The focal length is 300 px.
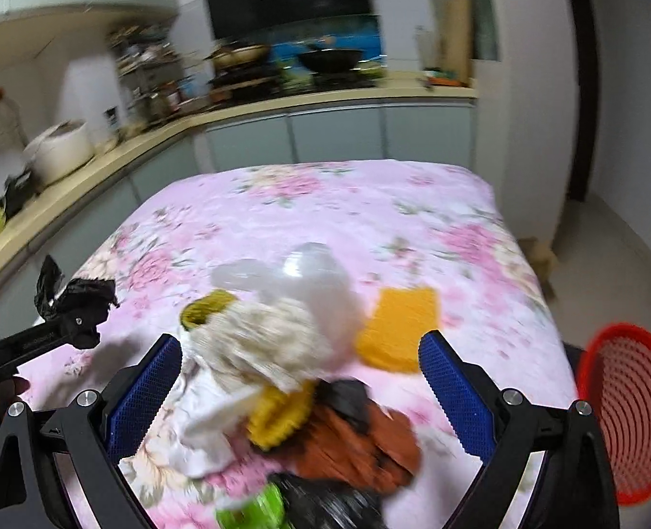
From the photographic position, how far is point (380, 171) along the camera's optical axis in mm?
495

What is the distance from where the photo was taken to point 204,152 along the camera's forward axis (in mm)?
1140

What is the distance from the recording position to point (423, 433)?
0.538ft

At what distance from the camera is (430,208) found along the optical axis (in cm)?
38.3

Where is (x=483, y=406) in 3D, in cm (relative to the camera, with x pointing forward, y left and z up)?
(6.6, -4.4, -3.9)

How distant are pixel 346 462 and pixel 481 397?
0.10 meters

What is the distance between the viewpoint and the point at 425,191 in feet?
1.40

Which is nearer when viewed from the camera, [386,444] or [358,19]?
[386,444]

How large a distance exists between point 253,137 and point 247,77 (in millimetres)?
297

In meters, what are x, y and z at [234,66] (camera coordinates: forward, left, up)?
(1.076, 0.394, 0.898)

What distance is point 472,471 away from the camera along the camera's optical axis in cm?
13.5

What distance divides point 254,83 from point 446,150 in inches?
32.77

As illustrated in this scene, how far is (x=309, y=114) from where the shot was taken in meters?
1.02

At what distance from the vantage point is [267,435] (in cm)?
13.1

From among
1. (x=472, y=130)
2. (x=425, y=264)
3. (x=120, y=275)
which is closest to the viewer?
(x=425, y=264)

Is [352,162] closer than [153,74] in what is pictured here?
Yes

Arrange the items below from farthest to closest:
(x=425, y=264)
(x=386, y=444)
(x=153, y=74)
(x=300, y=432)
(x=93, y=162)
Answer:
(x=153, y=74) > (x=93, y=162) > (x=425, y=264) > (x=300, y=432) > (x=386, y=444)

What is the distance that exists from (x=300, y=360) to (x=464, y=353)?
0.486ft

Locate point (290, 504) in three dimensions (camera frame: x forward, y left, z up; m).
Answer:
(0.115, 0.015, -0.124)

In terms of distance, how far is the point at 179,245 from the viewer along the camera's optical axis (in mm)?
384

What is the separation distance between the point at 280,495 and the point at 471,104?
123.7cm

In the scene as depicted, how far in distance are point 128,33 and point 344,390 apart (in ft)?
5.34

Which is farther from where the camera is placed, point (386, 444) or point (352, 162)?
point (352, 162)
